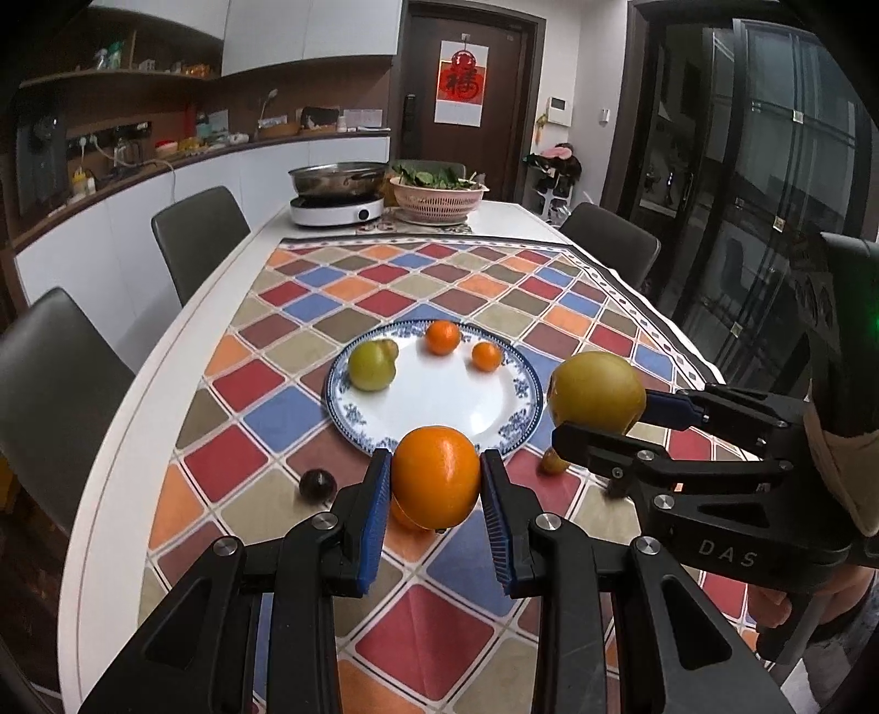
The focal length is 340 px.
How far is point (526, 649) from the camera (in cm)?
16.2
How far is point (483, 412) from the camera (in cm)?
32.5
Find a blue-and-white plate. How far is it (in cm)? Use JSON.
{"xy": [495, 410], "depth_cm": 32.7}
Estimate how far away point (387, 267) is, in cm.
57.2
